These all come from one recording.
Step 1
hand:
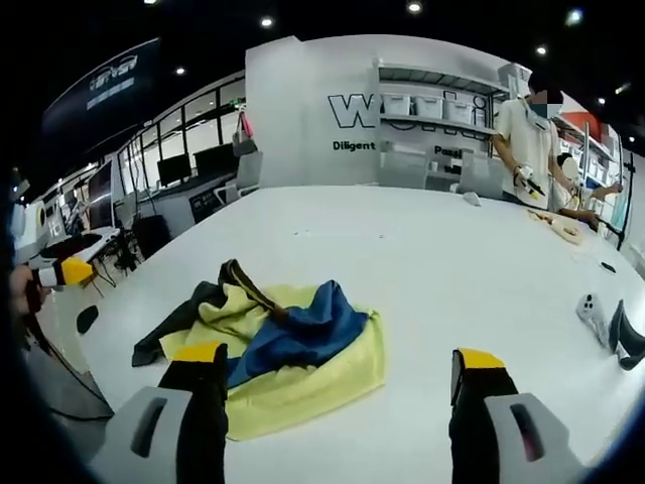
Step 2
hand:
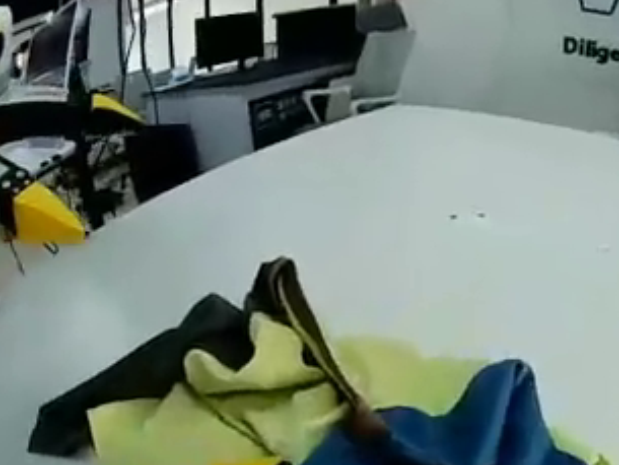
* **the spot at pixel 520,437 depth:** 19.1 centimeters
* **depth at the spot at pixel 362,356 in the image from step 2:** 28.9 centimeters
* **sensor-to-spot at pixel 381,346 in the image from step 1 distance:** 25.1 centimeters
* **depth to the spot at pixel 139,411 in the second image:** 28.2 centimeters
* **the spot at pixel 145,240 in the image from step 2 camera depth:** 55.4 centimeters
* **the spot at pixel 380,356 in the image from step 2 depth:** 28.2 centimeters
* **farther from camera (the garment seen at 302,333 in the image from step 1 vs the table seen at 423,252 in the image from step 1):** The table
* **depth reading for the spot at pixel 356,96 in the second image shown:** 227.1 centimeters
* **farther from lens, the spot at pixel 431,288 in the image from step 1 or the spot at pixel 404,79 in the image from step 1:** The spot at pixel 404,79 in the image from step 1
